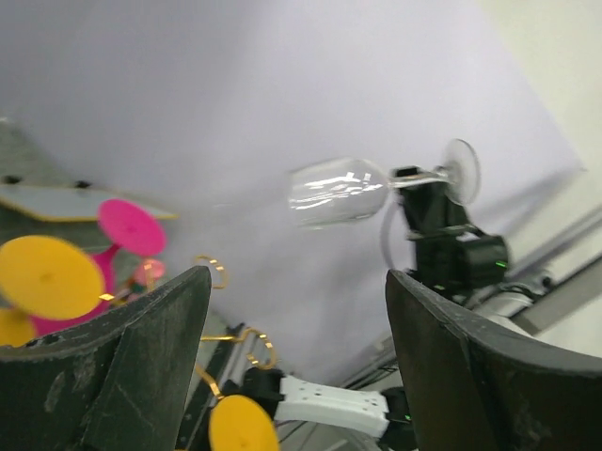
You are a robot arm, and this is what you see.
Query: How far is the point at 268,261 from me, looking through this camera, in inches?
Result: Roughly 34.9 in from the viewpoint.
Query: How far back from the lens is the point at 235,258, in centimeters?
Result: It's 88.9 cm away.
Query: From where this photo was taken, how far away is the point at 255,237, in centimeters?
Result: That's 86.7 cm.
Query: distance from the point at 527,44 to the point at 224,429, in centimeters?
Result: It's about 87.7 cm.
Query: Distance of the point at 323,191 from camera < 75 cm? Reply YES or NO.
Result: YES
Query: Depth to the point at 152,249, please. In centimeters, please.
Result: Close to 37.9 cm.
